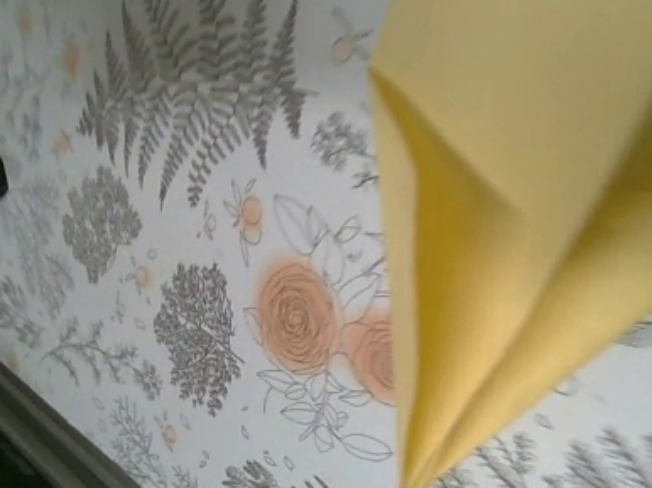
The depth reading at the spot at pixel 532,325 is 6.5 inches.
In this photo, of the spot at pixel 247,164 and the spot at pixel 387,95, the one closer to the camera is the spot at pixel 387,95.
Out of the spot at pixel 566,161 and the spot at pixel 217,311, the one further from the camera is the spot at pixel 217,311.
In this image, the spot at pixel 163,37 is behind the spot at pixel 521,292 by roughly 4.4 inches.
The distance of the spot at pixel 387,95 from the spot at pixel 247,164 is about 2.7 inches.
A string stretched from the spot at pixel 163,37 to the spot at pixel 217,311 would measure 4.6 inches.
